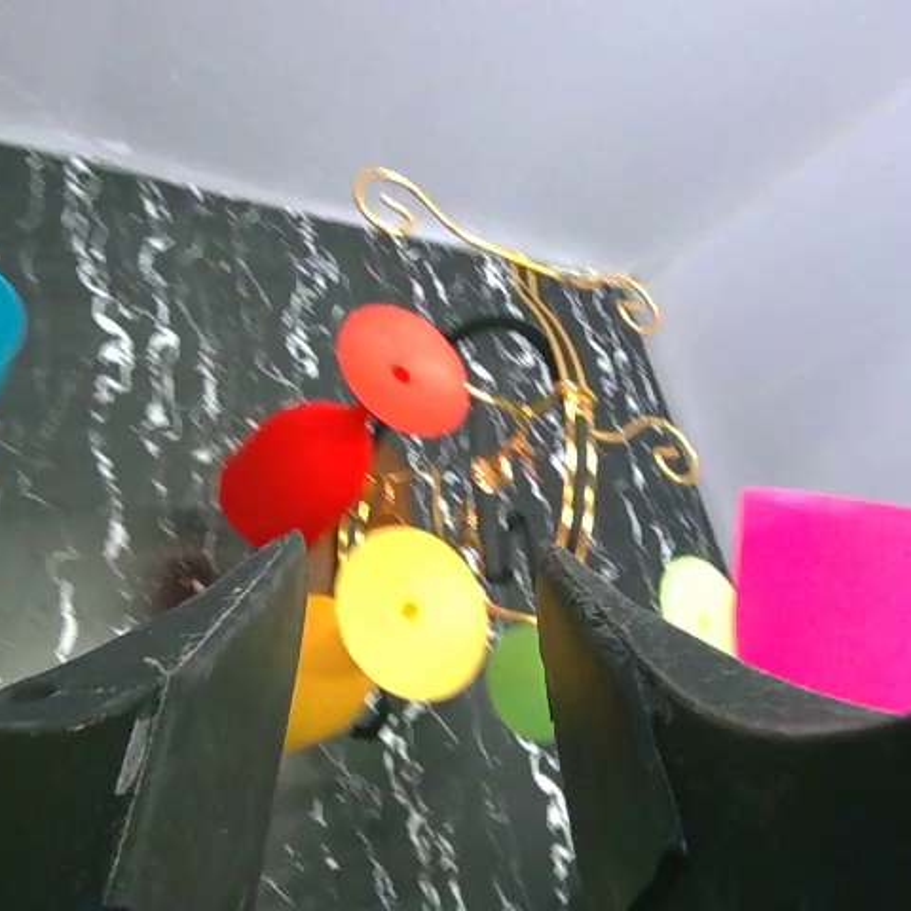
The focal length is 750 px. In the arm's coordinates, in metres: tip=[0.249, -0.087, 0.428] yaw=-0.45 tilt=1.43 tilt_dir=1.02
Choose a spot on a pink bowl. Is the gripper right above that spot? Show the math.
Pink bowl: pixel (868, 602)
Where the gripper would land: (48, 777)
Gap right in the image ≈ 0.136 m
Gap up in the image ≈ 0.010 m
Image right, in the arm's axes = (cos(yaw), sin(yaw)) = (cos(-0.45), sin(-0.45)) = (0.900, -0.435)
Image up, in the arm's axes = (-sin(yaw), cos(yaw)) = (0.435, 0.900)
Move = gap right · image right + gap up · image up = 0.136 · (0.900, -0.435) + 0.010 · (0.435, 0.900) = (0.127, -0.050) m
New position = tip + move = (0.249, -0.087) + (0.127, -0.050) = (0.376, -0.137) m
Length of the move = √(0.127² + (-0.050)²) = 0.136 m
Lined up (within 0.02 m)? 0.136 ≥ 0.02, so no
